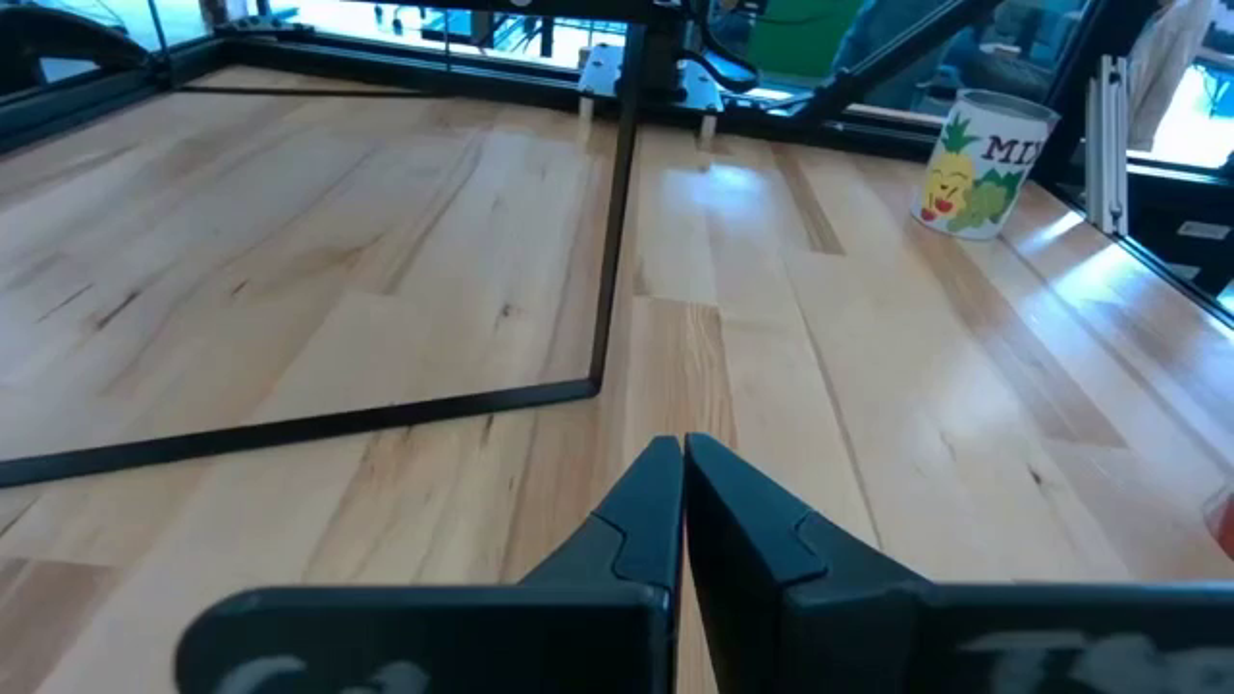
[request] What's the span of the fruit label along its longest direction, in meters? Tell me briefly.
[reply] About 0.094 m.
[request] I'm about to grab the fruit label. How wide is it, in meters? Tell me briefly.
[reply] Maybe 0.061 m.
